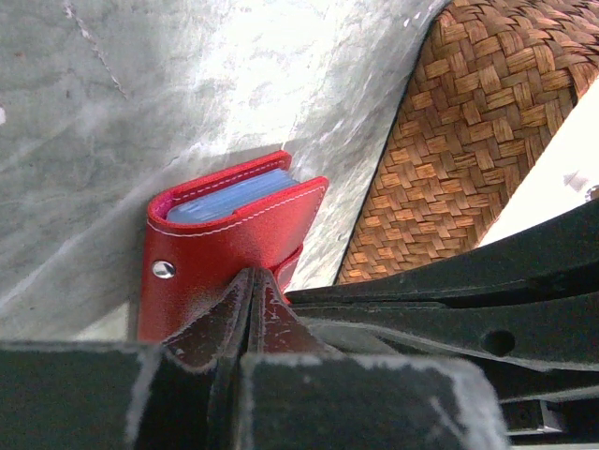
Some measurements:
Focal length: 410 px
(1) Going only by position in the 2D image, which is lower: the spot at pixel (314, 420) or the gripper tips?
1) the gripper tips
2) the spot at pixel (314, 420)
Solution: 2
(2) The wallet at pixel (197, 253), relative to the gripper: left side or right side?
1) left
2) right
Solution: 1
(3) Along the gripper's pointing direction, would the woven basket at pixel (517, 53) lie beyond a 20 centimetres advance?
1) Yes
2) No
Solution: 2
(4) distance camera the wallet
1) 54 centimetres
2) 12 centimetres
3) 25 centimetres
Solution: 2
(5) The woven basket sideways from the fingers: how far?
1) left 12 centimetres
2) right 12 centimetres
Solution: 2
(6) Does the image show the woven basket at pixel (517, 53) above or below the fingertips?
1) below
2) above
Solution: 2
